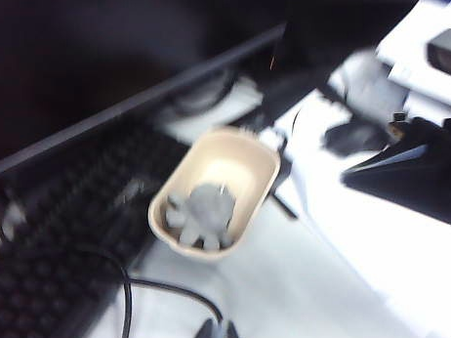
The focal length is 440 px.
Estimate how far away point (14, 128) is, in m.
0.42
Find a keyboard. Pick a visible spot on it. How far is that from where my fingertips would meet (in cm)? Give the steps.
Where the fingertips would meet: at (218, 327), depth ≈ 9.5 cm
Keyboard: at (18, 316), depth ≈ 44.2 cm
Ahead = object depth - fingertip depth = 44.2 - 9.5 = 34.7 cm
Right of the fingertips ≈ -23.3 cm
Down from the fingertips ≈ 12.8 cm
Distance = √(ahead² + right² + down²) = √(34.7² + (-23.3)² + 12.8²) = 43.7 cm
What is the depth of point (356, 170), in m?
0.32
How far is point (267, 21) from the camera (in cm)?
64.1
